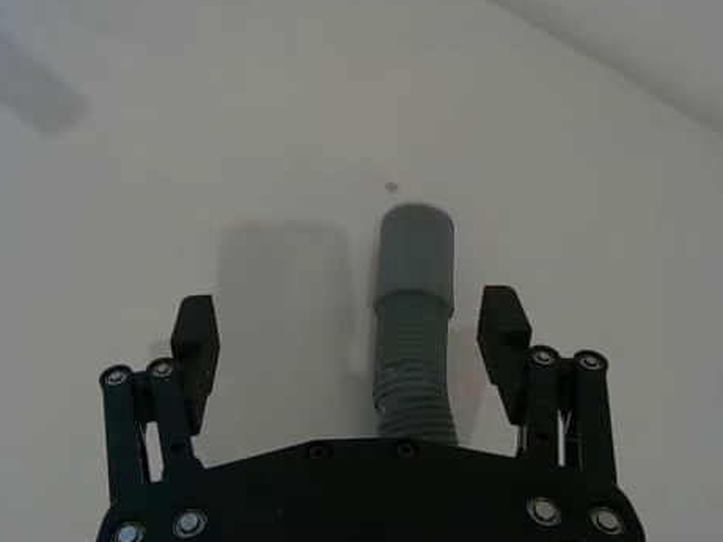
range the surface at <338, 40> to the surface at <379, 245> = 4 in
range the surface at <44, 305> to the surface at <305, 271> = 3 in
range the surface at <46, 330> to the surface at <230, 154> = 4 in
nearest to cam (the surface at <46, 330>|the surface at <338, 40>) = the surface at <46, 330>
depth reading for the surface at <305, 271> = 8 in
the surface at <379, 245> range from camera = 9 in
